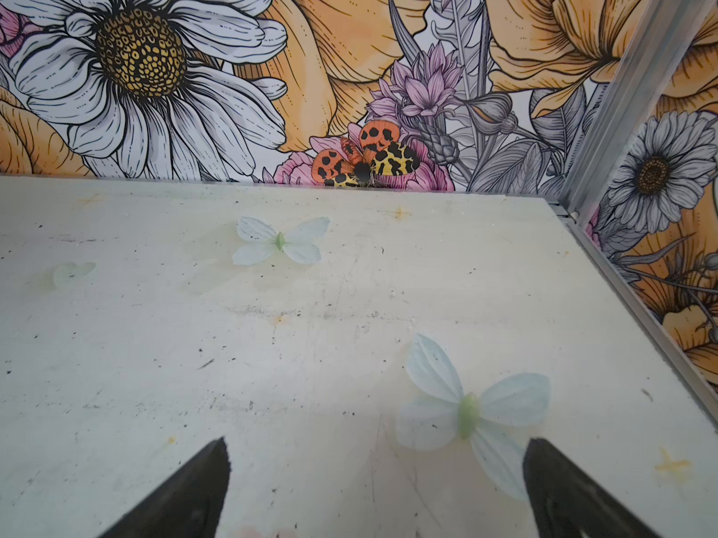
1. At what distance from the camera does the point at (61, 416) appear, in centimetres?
19.8 centimetres
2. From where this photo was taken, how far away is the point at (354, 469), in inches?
6.8 inches
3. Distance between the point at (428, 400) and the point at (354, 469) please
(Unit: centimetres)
6.3 centimetres
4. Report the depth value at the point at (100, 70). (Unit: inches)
15.3 inches
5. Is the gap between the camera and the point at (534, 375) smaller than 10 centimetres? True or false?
false
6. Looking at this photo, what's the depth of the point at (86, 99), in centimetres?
41.0 centimetres
